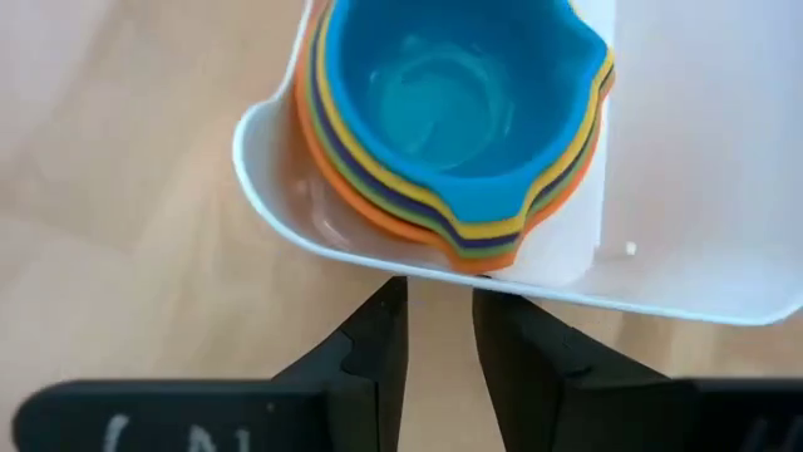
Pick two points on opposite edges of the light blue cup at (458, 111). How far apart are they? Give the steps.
True size ≈ 5.9 cm
Opposite edges: (336, 111), (592, 111)
Apparent size = 592 - 336 = 256 px
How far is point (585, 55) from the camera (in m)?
0.097
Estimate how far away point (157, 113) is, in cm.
15.7
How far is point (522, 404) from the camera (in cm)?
7.3
